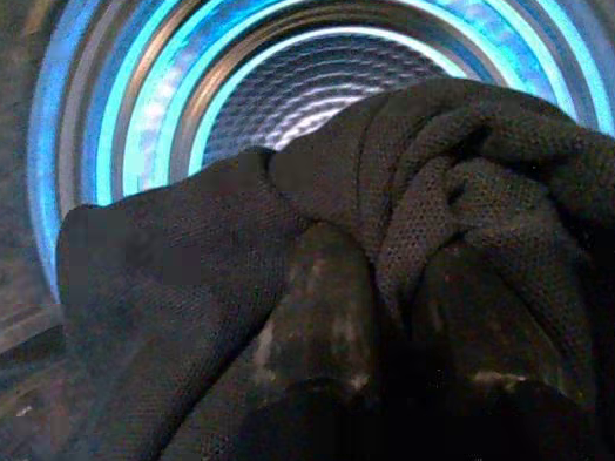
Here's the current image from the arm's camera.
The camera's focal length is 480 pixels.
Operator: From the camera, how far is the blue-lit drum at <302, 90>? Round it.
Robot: That's 48cm.
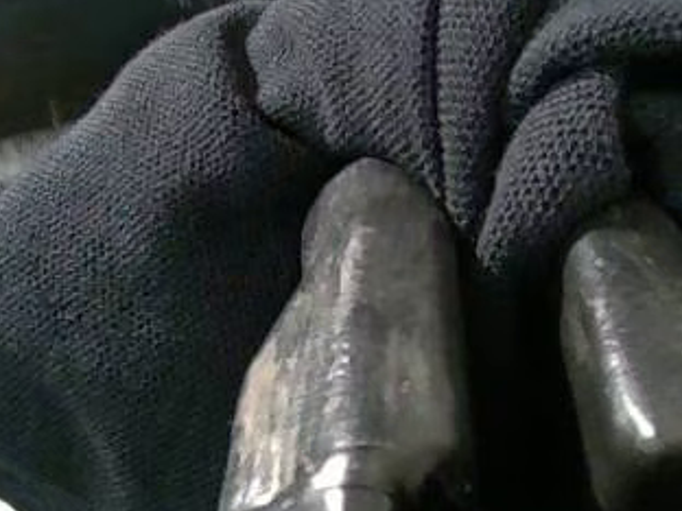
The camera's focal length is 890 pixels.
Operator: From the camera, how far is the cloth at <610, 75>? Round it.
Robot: That's 7cm.
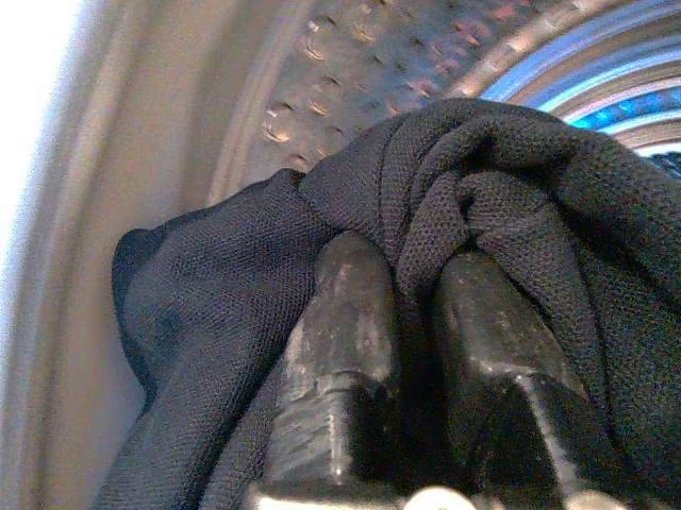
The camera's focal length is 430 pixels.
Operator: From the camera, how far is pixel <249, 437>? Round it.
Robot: That's 8cm.
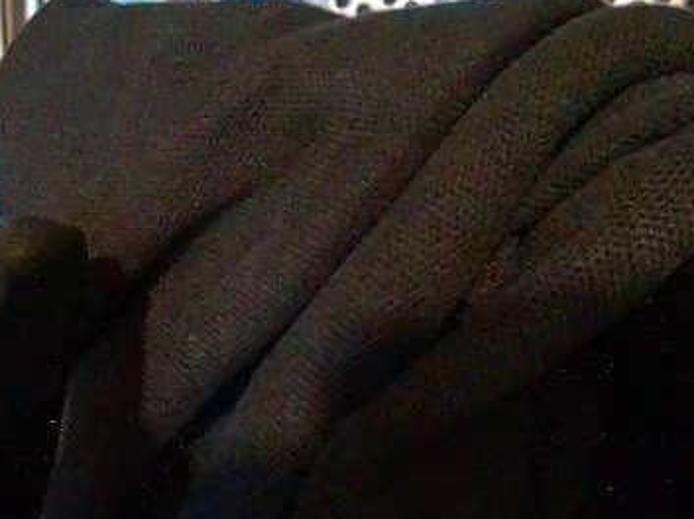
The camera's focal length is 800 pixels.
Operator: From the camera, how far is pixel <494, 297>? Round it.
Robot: That's 8cm.
